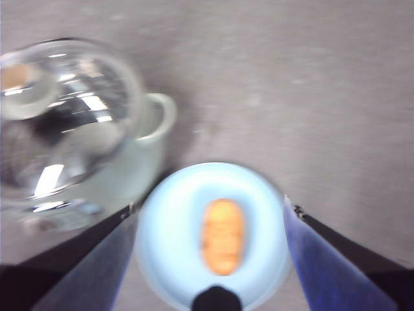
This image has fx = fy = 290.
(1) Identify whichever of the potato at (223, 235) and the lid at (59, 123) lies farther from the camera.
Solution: lid
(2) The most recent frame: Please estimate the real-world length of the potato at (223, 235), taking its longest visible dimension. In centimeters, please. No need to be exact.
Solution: 9
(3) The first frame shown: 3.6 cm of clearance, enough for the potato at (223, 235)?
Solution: Nope
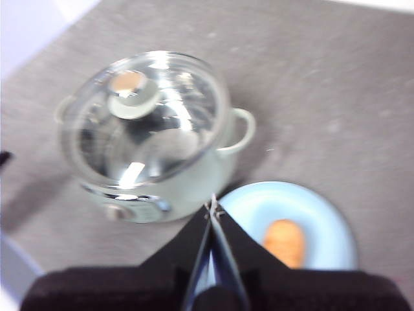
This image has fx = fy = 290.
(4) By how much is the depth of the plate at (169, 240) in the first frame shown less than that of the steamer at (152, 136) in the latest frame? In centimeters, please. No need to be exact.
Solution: 13
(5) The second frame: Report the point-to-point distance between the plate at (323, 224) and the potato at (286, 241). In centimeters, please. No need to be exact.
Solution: 8
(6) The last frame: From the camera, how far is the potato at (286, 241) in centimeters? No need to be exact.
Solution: 36
